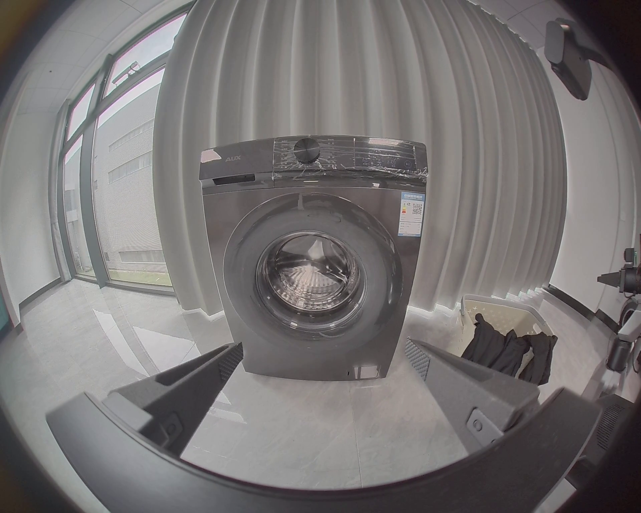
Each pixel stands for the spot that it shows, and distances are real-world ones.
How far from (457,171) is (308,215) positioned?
0.90m

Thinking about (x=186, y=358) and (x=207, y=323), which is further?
(x=207, y=323)

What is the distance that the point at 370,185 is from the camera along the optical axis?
37.7 centimetres

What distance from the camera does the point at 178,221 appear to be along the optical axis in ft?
2.72

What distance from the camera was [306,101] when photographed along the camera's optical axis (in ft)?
2.19

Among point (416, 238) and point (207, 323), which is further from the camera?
point (207, 323)

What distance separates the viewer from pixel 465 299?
0.58 metres

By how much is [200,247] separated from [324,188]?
83.2cm

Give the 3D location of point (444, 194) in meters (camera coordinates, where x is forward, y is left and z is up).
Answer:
(0.793, -0.678, 0.340)

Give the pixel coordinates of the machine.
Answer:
[313, 267]

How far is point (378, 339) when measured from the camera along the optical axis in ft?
1.71

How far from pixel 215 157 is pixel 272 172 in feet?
0.56

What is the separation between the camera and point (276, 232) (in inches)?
15.87

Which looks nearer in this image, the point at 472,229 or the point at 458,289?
the point at 472,229

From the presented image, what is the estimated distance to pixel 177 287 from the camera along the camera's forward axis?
0.94 m

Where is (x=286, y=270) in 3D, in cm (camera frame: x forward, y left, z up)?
(54.0, 10.5, -4.4)

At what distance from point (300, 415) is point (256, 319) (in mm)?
396

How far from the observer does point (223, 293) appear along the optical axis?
49.6 cm
